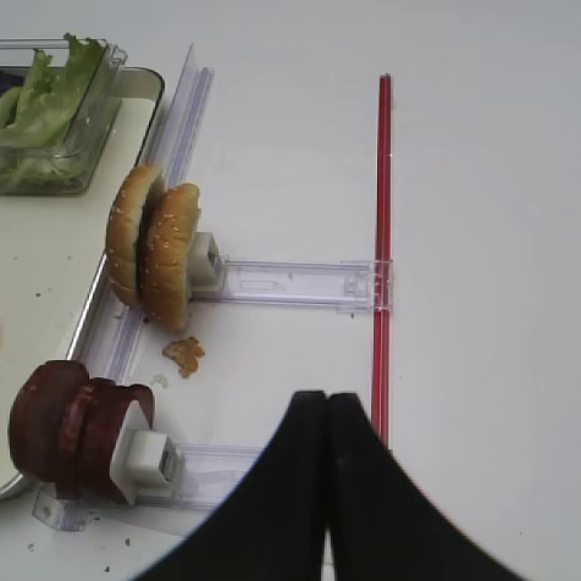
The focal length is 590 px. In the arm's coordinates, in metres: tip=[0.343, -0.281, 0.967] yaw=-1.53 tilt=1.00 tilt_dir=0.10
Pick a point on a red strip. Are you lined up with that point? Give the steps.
Red strip: at (380, 396)
Where the gripper would land if lowered vertically: (360, 574)
Error right in the image ≈ 0.015 m
Error up in the image ≈ 0.091 m
Image right, in the arm's axes = (cos(yaw), sin(yaw)) = (cos(-1.53), sin(-1.53)) = (0.041, -0.999)
Image up, in the arm's axes = (-sin(yaw), cos(yaw)) = (0.999, 0.041)
Move = error right * image right + error up * image up = 0.015 * (0.041, -0.999) + 0.091 * (0.999, 0.041) = (0.092, -0.011) m
Target = tip + move = (0.343, -0.281) + (0.092, -0.011) = (0.435, -0.292) m
Distance to move = sqrt(0.092^2 + (-0.011)^2) = 0.093 m
Lined up (within 0.02 m)? 0.093 >= 0.02, so no
